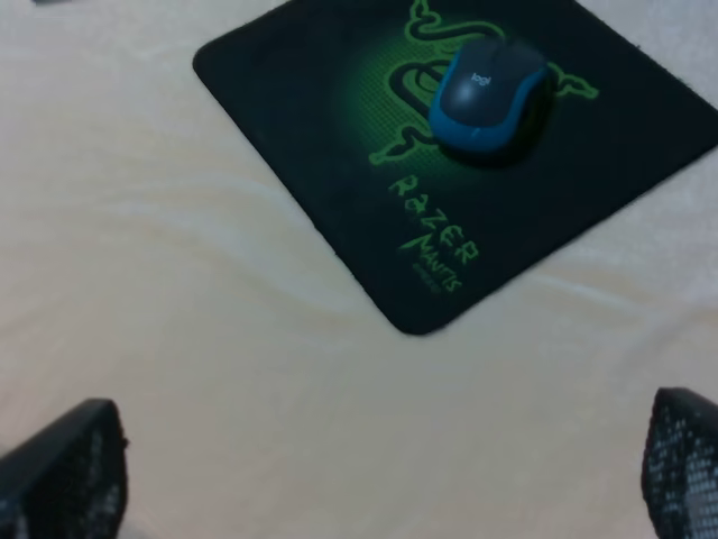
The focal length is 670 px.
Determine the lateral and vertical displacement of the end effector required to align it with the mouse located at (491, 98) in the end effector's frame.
right 0.078 m and up 0.015 m
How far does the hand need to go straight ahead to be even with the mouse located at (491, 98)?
0.319 m
